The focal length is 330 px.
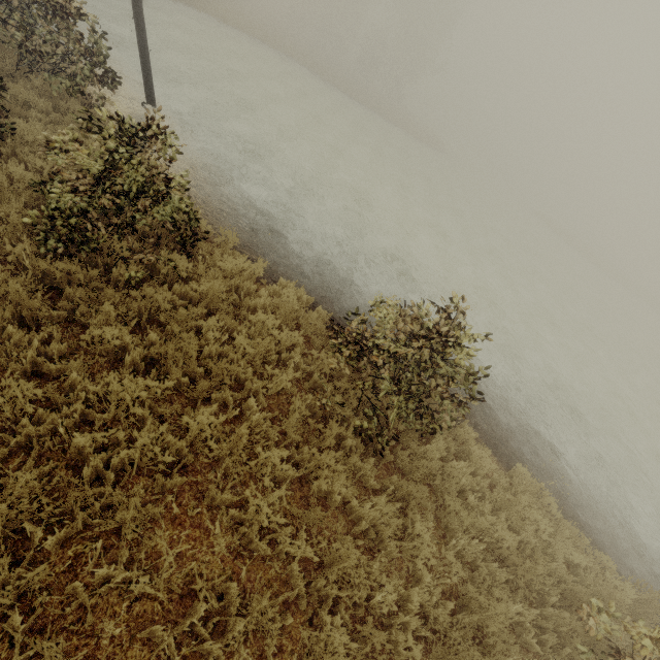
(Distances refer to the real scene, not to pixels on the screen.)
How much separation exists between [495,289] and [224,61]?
67.2ft

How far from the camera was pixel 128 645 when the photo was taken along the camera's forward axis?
295 centimetres

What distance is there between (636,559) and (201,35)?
3154cm

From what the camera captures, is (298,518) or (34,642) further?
(298,518)

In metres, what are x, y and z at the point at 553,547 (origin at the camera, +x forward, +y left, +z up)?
(6.04, -4.09, -3.97)

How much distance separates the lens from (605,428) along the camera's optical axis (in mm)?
11758

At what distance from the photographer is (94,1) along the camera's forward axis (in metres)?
14.8

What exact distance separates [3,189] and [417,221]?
16453mm

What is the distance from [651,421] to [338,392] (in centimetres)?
1753

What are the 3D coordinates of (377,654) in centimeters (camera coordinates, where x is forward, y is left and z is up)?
(353, -51, -347)

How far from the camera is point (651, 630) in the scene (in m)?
4.52

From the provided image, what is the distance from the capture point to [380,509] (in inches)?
186

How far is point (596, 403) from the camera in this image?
1297 centimetres

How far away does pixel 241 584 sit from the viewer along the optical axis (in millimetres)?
3650

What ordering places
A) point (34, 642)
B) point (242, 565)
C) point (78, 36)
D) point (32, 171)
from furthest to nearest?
point (78, 36) > point (32, 171) > point (242, 565) > point (34, 642)

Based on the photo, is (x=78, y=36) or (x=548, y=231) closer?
(x=78, y=36)

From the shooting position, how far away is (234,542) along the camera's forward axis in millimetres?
3871

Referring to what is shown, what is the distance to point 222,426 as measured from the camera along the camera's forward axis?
15.5 feet

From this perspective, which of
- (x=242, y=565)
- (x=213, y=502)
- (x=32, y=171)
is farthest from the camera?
(x=32, y=171)

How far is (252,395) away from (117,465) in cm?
181

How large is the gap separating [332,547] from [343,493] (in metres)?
0.67

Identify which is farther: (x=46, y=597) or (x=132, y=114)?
(x=132, y=114)
